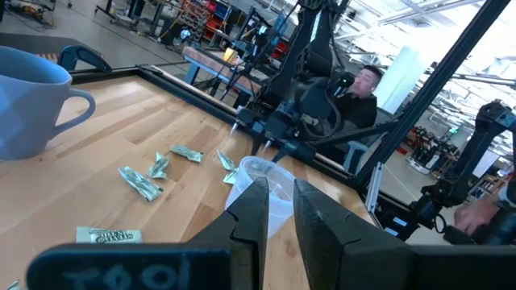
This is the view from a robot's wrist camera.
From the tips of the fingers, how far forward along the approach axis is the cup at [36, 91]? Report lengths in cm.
16.6 cm along the approach axis.
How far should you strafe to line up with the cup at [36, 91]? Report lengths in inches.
Roughly 9.3 in left for the cup at [36, 91].
